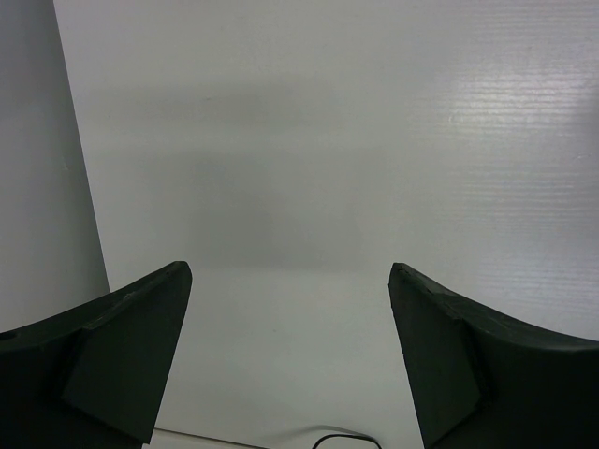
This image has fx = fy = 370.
What's the depth of the spot at pixel (142, 197) in this frame? Use a full sentence. -> The scene depth at the spot at pixel (142, 197) is 33.0 cm.
What's the depth of the spot at pixel (226, 240) in this frame? Use a full sentence. -> The scene depth at the spot at pixel (226, 240) is 32.2 cm.
What's the depth of the spot at pixel (91, 372) in this frame? Use a full sentence. -> The scene depth at the spot at pixel (91, 372) is 8.2 cm.
